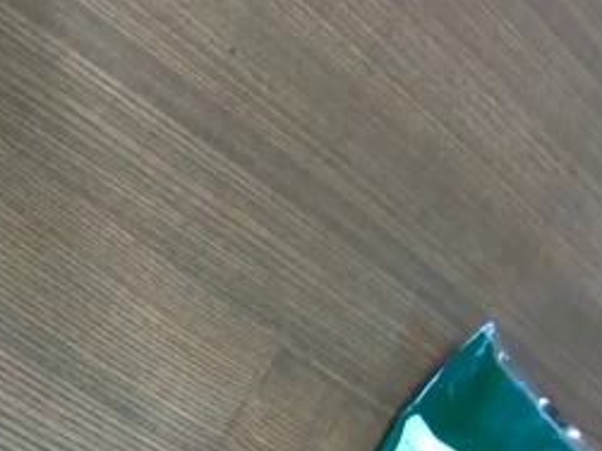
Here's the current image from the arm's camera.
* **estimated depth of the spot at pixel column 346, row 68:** 31.0 centimeters
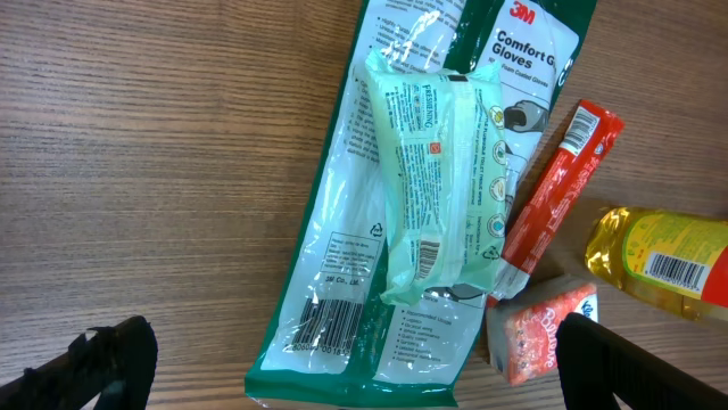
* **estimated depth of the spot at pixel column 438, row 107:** 17.9 centimeters
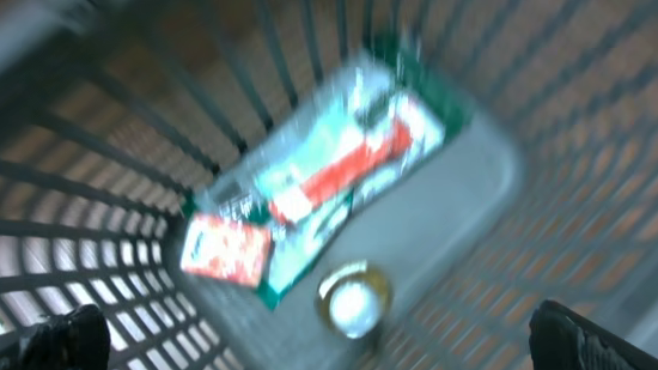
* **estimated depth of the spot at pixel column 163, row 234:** 39.1 centimeters
